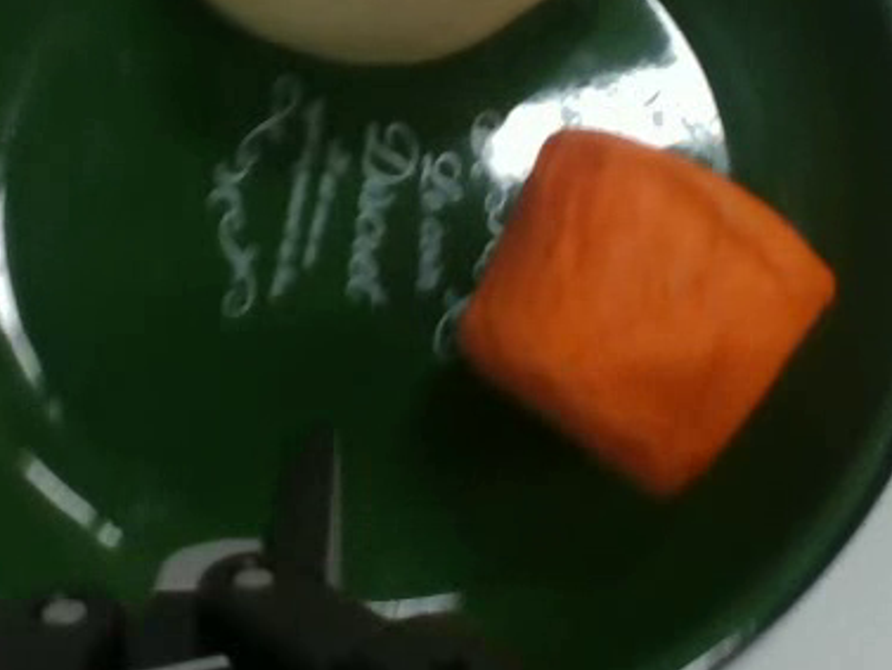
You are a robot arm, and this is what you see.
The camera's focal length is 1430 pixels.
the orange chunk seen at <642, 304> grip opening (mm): 55
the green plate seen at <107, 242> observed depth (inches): 12.0
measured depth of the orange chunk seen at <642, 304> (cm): 24.5
